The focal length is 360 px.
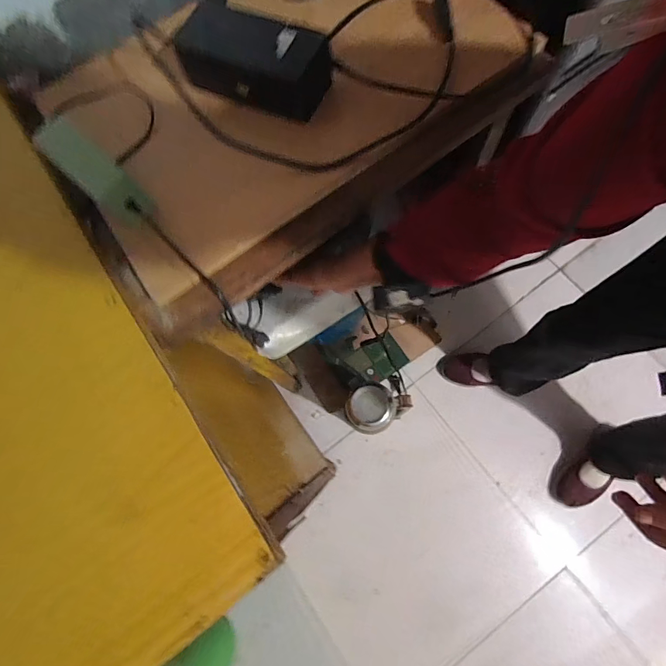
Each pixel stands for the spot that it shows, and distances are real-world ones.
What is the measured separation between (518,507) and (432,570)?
301 mm

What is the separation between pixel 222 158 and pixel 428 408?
906 millimetres

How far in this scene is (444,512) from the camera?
1.050 m

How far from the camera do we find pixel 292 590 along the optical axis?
101.4 centimetres

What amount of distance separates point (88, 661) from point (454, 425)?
3.233 feet

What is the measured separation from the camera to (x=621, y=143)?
0.198 m

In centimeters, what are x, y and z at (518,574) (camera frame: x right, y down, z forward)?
(50.6, 65.9, 99.3)

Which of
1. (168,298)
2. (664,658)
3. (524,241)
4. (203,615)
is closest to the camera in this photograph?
(203,615)

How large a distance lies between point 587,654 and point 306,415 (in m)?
0.942

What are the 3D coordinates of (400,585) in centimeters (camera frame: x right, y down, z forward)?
(19.1, 71.4, 102.8)

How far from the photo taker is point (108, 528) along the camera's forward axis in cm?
30.4

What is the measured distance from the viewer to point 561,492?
3.283 feet

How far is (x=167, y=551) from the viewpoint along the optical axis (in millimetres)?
297

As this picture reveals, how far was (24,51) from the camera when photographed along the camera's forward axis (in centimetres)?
47.1

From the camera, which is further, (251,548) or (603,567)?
(603,567)

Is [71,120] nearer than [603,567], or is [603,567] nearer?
[71,120]

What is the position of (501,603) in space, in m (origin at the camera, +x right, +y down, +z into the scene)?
(0.456, 0.729, 0.982)

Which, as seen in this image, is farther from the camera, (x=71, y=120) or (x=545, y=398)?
(x=545, y=398)

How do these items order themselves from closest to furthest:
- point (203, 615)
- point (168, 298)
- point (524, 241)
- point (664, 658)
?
point (203, 615) → point (524, 241) → point (168, 298) → point (664, 658)

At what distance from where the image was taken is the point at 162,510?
0.306 metres

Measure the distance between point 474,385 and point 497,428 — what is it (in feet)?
0.449

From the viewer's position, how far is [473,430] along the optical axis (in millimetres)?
1087

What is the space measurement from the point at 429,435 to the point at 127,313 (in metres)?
0.937
